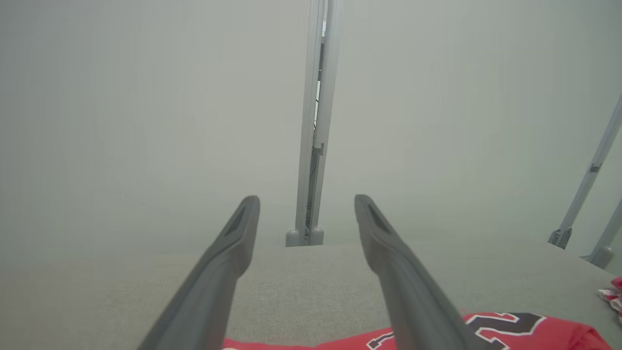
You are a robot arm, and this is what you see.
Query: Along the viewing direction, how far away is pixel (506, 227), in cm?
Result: 83.9 cm
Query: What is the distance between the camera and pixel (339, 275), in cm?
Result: 35.5 cm
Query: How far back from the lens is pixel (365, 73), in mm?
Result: 593 mm
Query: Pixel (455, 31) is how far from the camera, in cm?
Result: 58.3 cm
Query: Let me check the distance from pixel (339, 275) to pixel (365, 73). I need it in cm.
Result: 48.8 cm
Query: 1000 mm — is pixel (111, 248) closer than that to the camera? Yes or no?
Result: yes
